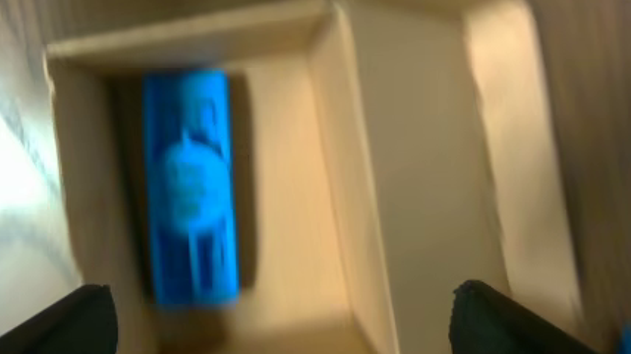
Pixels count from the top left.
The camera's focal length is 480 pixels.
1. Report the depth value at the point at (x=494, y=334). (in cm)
~7.9 centimetres.
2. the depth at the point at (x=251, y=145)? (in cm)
~31.6 centimetres.
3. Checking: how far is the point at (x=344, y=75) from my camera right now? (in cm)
~23.5 centimetres.
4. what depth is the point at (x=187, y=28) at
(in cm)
~21.5 centimetres.
